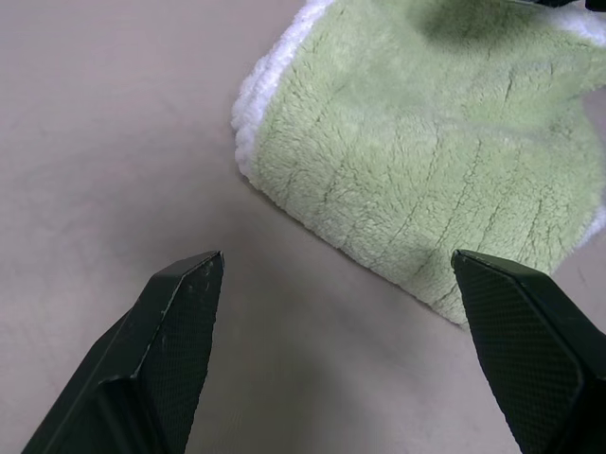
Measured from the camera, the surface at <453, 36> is 0.16 m away.
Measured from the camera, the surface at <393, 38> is 0.15 m away.
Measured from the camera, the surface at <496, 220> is 0.12 m away.
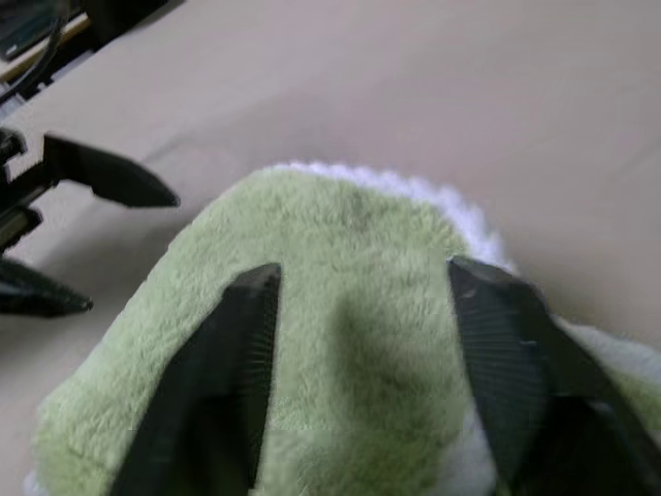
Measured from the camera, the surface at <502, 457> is 0.07 m away.
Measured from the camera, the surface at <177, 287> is 0.14 m away.
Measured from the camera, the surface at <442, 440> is 0.09 m away.
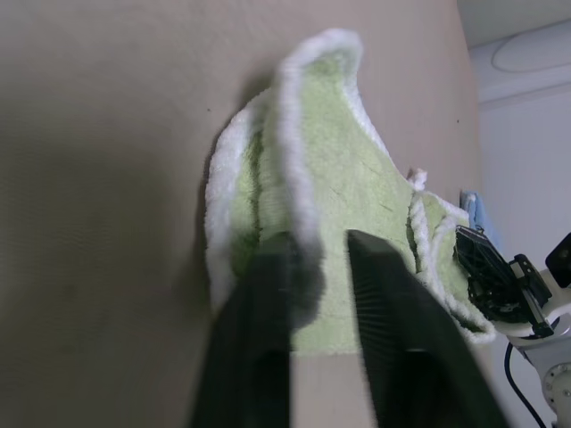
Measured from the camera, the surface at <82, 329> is 0.08 m away.
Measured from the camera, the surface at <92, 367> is 0.08 m away.
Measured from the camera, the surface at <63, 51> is 0.08 m away.
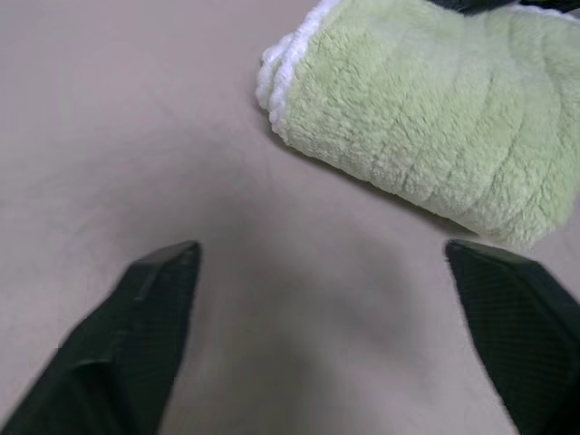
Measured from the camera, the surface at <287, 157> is 0.16 m away.
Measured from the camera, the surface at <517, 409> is 0.07 m away.
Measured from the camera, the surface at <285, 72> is 0.13 m away.
